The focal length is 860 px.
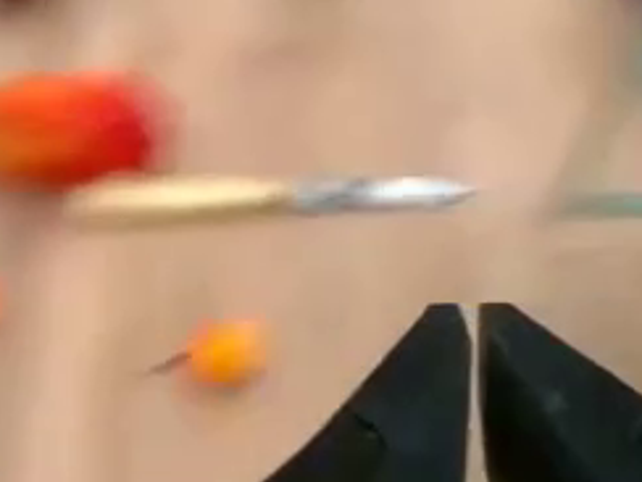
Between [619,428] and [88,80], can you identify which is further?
[88,80]

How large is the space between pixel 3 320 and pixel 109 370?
6.0 centimetres

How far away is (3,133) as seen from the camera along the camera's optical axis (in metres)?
0.454

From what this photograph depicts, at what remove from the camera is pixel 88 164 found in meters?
0.465

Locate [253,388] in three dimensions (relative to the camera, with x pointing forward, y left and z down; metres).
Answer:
(0.426, 0.032, 0.072)

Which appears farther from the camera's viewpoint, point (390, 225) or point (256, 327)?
point (390, 225)

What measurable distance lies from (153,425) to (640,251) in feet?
0.934

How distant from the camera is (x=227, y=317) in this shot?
0.446m

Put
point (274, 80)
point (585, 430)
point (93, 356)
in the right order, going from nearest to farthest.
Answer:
point (585, 430) → point (93, 356) → point (274, 80)

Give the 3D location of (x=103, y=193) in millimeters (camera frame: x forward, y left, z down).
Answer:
(472, 117, -26)

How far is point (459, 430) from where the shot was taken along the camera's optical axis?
7.2 cm

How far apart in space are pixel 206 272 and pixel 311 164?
9.4 cm

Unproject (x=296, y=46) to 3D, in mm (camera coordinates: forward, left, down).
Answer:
(557, 15, -128)

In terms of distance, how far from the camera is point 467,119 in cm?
53.2

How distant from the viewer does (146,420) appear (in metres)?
0.414

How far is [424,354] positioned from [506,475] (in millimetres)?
16

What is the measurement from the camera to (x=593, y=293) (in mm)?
468

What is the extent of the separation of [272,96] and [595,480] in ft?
1.588

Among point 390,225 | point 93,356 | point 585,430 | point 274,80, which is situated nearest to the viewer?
point 585,430

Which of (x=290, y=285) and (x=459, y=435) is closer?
(x=459, y=435)

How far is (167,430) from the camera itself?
0.412 m

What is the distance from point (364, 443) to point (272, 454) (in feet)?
1.154

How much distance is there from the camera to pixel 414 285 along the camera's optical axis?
0.463 metres
